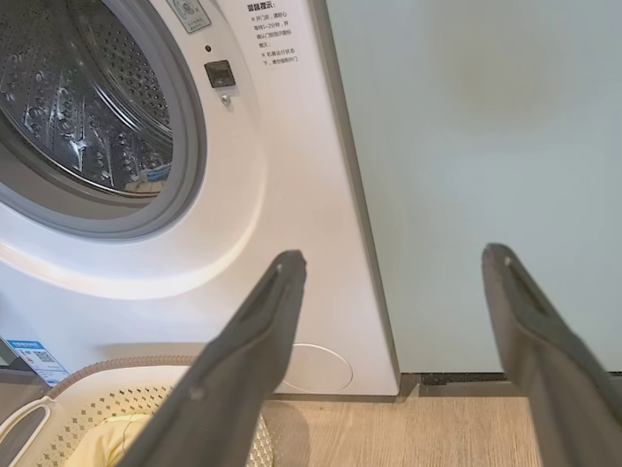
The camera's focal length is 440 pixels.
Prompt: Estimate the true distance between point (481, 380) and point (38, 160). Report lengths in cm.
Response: 66.5 cm

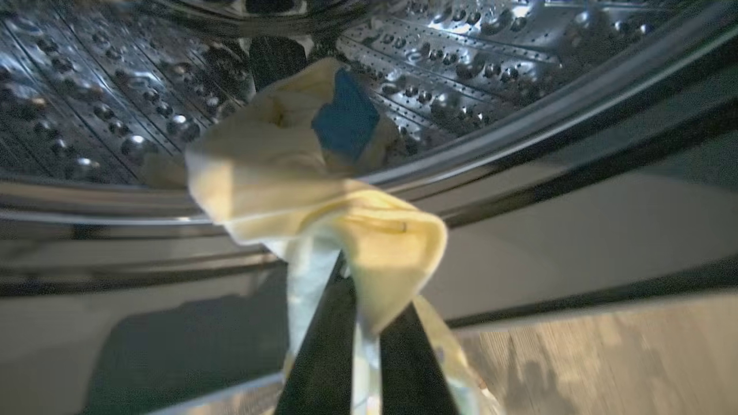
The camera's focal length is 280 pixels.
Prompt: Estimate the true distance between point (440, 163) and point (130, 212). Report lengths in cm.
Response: 15.6 cm

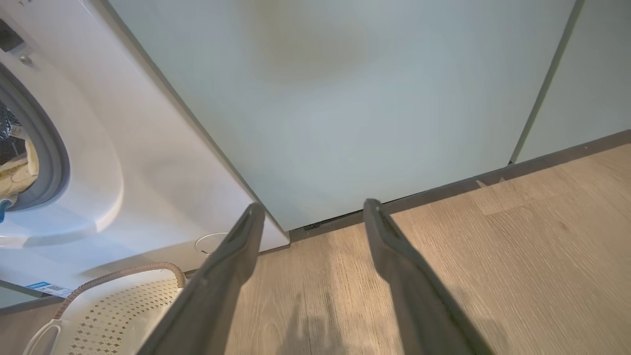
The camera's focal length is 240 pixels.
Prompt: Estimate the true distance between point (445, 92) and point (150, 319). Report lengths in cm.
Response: 69.1 cm

